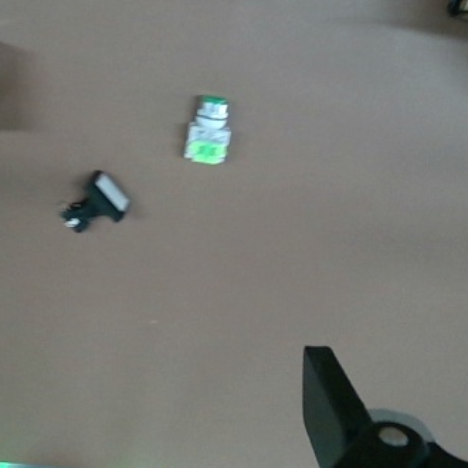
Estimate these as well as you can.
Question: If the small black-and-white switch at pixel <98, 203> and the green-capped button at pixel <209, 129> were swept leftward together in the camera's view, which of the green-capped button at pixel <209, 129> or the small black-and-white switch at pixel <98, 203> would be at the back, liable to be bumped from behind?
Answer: the green-capped button

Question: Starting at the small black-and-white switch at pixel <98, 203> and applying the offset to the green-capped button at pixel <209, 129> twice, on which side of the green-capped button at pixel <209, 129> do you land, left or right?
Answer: right

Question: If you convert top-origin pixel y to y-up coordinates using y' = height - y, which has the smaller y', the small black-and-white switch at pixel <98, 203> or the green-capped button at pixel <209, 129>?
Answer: the small black-and-white switch

